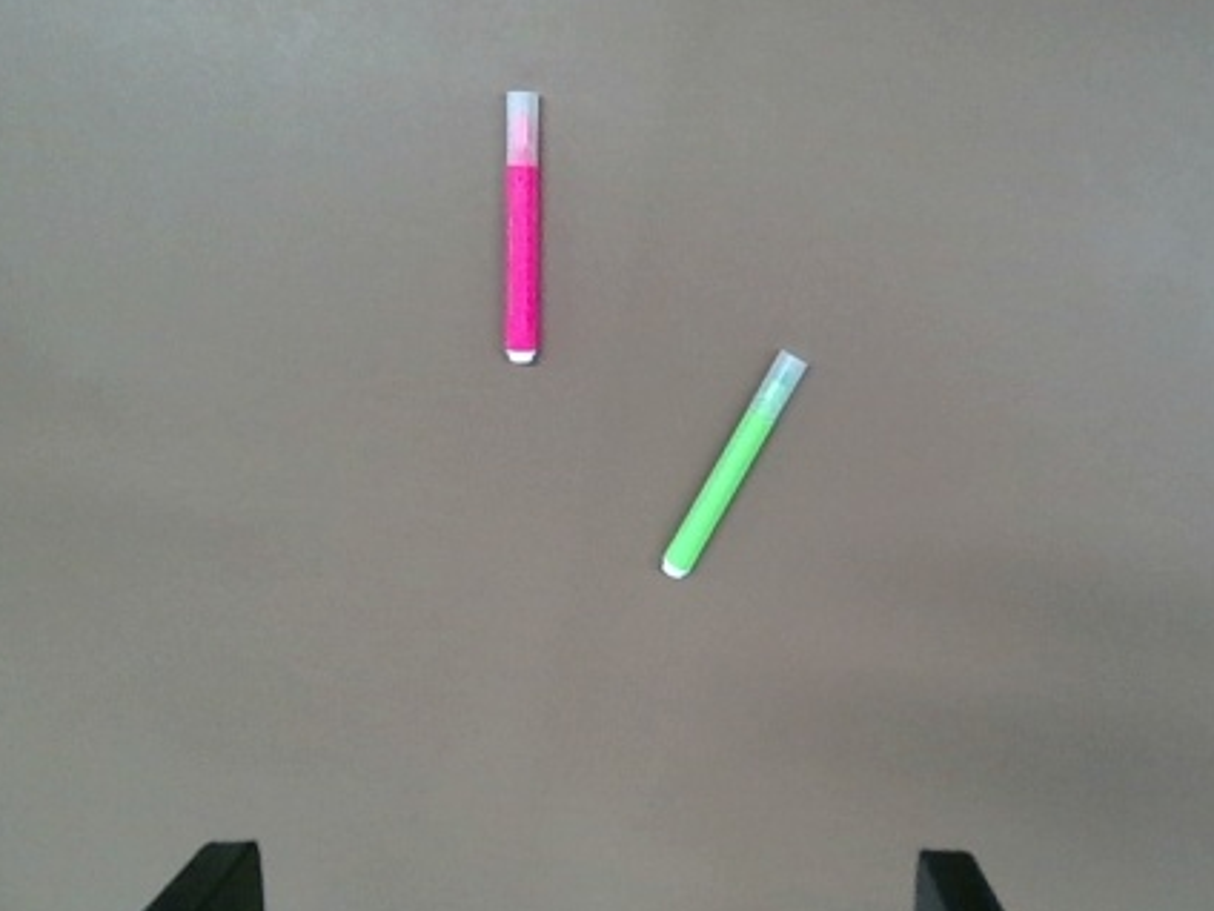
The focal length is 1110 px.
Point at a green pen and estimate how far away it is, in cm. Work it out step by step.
Location: (740, 454)
Edges: (670, 576), (794, 357)
Apparent span = sqrt((794 - 670)^2 + (576 - 357)^2) = 252 px
Real span ≈ 13.3 cm
Depth = focal length * real span / apparent span = 1110 * 13.3 / 252 = 58.6 cm
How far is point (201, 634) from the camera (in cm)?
61.7
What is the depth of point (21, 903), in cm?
65.9
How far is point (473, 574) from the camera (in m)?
0.60
